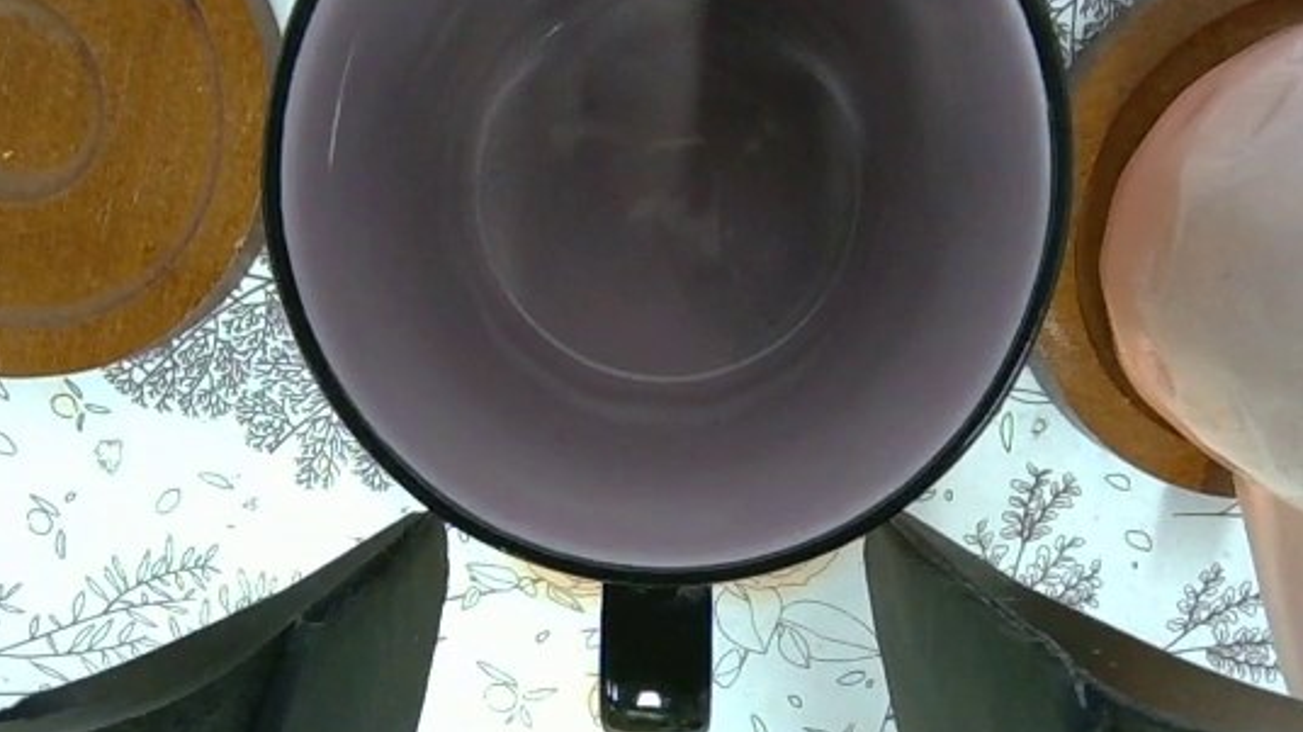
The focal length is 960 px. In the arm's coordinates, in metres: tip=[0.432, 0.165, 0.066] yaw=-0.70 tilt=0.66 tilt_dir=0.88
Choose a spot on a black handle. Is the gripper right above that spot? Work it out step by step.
Black handle: at (655, 662)
Where the gripper would land: (655, 536)
Error right in the image ≈ 0.001 m
Error up in the image ≈ -0.009 m
Image right, in the arm's axes = (cos(yaw), sin(yaw)) = (cos(-0.70), sin(-0.70)) = (0.765, -0.644)
Image up, in the arm's axes = (-sin(yaw), cos(yaw)) = (0.644, 0.765)
Move = error right * image right + error up * image up = 0.001 * (0.765, -0.644) + (-0.009) * (0.644, 0.765) = (-0.005, -0.008) m
Goal = tip + move = (0.432, 0.165) + (-0.005, -0.008) = (0.427, 0.157) m
Distance to move = sqrt((-0.005)^2 + (-0.008)^2) = 0.009 m
Lined up (within 0.02 m)? 0.009 < 0.02, so yes
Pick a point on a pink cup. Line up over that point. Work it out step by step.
Pink cup: at (1284, 285)
Where the gripper would land: (655, 536)
Error right in the image ≈ 0.083 m
Error up in the image ≈ 0.041 m
Image right, in the arm's axes = (cos(yaw), sin(yaw)) = (cos(-0.70), sin(-0.70)) = (0.765, -0.644)
Image up, in the arm's axes = (-sin(yaw), cos(yaw)) = (0.644, 0.765)
Move = error right * image right + error up * image up = 0.083 * (0.765, -0.644) + 0.041 * (0.644, 0.765) = (0.090, -0.022) m
Goal = tip + move = (0.432, 0.165) + (0.090, -0.022) = (0.522, 0.143) m
Distance to move = sqrt(0.090^2 + (-0.022)^2) = 0.093 m
Lined up before moving (within 0.02 m)? 0.093 >= 0.02, so no
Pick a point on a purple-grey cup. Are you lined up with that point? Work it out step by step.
Purple-grey cup: at (664, 188)
Where the gripper would land: (655, 536)
Error right in the image ≈ 0.001 m
Error up in the image ≈ 0.055 m
Image right, in the arm's axes = (cos(yaw), sin(yaw)) = (cos(-0.70), sin(-0.70)) = (0.765, -0.644)
Image up, in the arm's axes = (-sin(yaw), cos(yaw)) = (0.644, 0.765)
Move = error right * image right + error up * image up = 0.001 * (0.765, -0.644) + 0.055 * (0.644, 0.765) = (0.036, 0.041) m
Goal = tip + move = (0.432, 0.165) + (0.036, 0.041) = (0.468, 0.206) m
Distance to move = sqrt(0.036^2 + 0.041^2) = 0.055 m
Lined up (within 0.02 m)? 0.055 >= 0.02, so no
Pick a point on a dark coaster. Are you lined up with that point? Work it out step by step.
Dark coaster: at (1100, 142)
Where the gripper would land: (655, 536)
Error right in the image ≈ 0.084 m
Error up in the image ≈ 0.063 m
Image right, in the arm's axes = (cos(yaw), sin(yaw)) = (cos(-0.70), sin(-0.70)) = (0.765, -0.644)
Image up, in the arm's axes = (-sin(yaw), cos(yaw)) = (0.644, 0.765)
Move = error right * image right + error up * image up = 0.084 * (0.765, -0.644) + 0.063 * (0.644, 0.765) = (0.105, -0.006) m
Goal = tip + move = (0.432, 0.165) + (0.105, -0.006) = (0.537, 0.159) m
Distance to move = sqrt(0.105^2 + (-0.006)^2) = 0.105 m
Lined up (within 0.02 m)? 0.105 >= 0.02, so no
